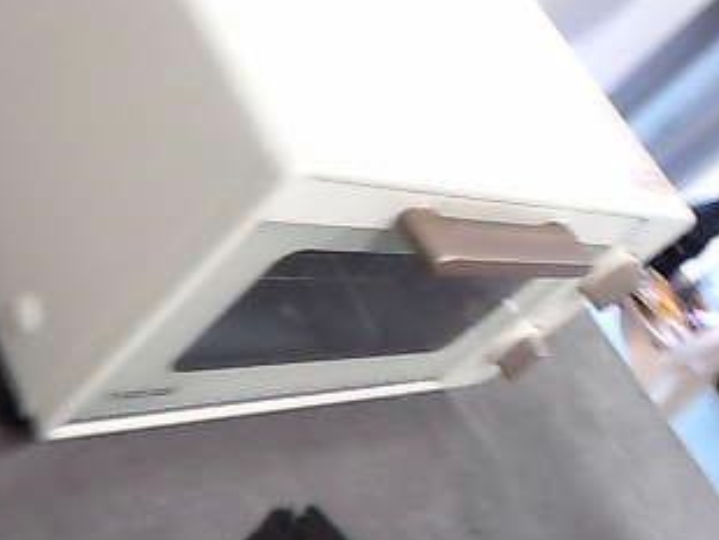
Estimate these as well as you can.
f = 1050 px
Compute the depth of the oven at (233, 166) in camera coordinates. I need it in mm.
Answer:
The oven at (233, 166) sits about 354 mm away.
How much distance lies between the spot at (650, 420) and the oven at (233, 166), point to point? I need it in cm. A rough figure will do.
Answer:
~66 cm
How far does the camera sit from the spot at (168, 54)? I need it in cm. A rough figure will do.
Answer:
That's 38 cm.
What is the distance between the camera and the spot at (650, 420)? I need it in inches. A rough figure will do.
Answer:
Looks like 36 in.
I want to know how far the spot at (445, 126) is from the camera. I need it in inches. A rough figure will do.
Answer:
That's 17 in.
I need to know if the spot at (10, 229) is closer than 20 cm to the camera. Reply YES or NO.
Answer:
NO
